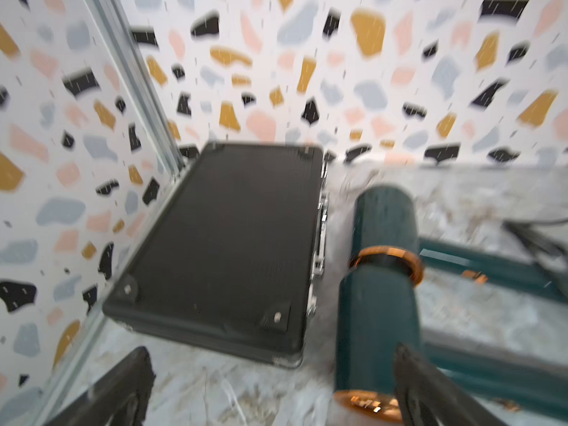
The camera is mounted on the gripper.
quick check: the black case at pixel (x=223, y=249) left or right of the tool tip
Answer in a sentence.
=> Measured against the claw, the black case at pixel (x=223, y=249) lies left.
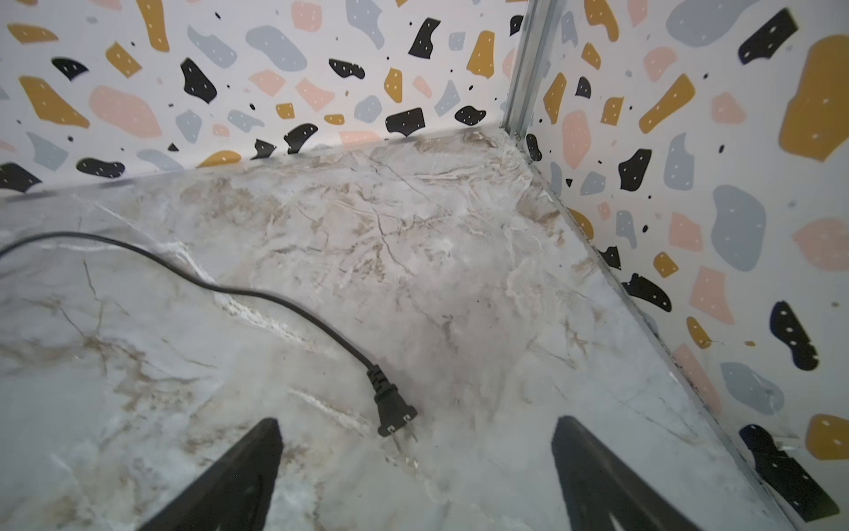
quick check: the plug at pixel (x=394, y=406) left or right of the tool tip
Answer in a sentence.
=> Measured against the claw, the plug at pixel (x=394, y=406) lies left.
